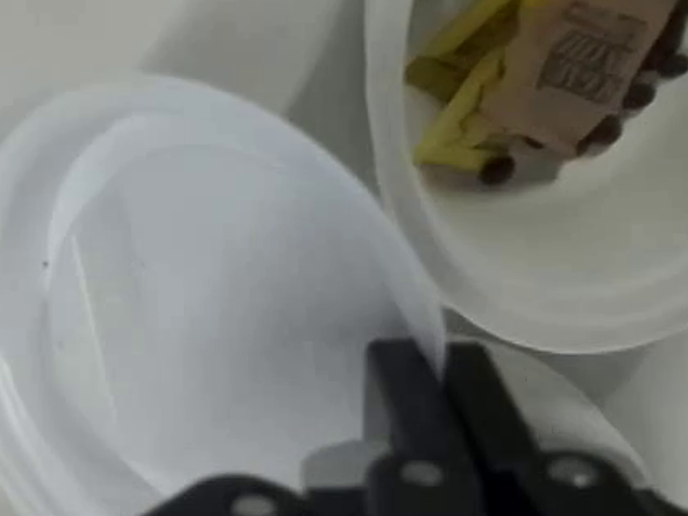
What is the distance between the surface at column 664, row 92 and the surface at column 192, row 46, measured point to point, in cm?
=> 13.8 cm
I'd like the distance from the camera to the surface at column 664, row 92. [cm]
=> 34.0 cm
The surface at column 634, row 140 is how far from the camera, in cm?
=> 33.7 cm
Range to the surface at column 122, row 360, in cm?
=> 19.8 cm
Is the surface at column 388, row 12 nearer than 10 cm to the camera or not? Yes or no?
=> No
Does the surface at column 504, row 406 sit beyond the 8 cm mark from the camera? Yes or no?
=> Yes
